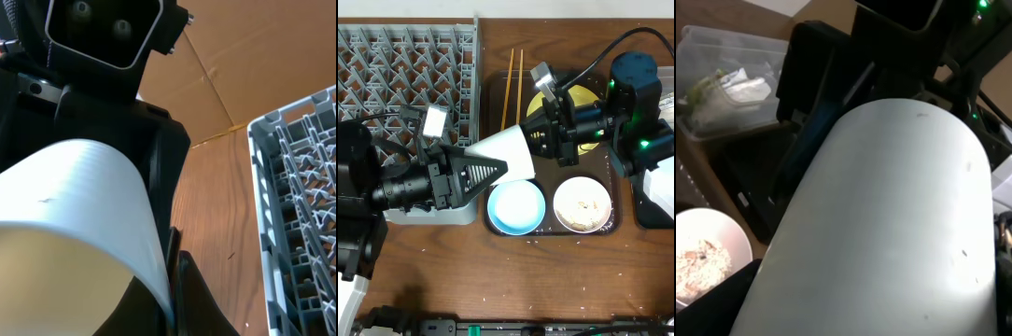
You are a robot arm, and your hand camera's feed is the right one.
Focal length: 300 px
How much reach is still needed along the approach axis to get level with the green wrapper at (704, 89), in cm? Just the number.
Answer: 37.0
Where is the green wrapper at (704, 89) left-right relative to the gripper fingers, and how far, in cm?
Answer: 24.6 to the left
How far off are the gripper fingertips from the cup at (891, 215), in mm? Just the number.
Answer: 30
